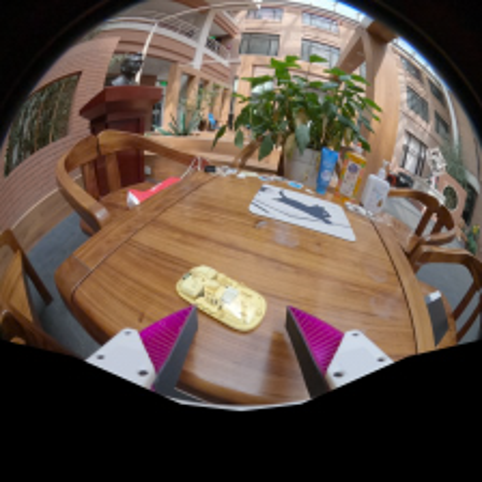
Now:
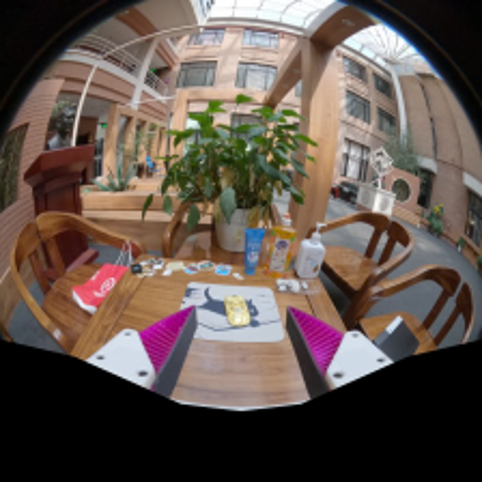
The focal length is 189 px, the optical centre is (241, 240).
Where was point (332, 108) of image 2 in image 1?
[393, 90]
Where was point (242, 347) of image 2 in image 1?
[316, 234]
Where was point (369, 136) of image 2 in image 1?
[427, 135]
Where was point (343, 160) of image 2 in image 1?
[402, 151]
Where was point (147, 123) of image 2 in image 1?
[210, 83]
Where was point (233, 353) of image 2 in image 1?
[308, 236]
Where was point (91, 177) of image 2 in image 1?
[149, 126]
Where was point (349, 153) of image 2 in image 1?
[409, 147]
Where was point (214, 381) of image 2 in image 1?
[287, 254]
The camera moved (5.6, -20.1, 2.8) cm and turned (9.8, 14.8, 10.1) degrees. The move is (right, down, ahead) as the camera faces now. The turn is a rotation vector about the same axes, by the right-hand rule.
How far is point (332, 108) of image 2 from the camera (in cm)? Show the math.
Same point in image 1: (393, 90)
Lens distortion: too large to triangulate
Depth by eye ≈ 123.3 cm
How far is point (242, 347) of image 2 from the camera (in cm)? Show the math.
Same point in image 1: (316, 234)
Lens distortion: too large to triangulate
Depth by eye ≈ 36.8 cm
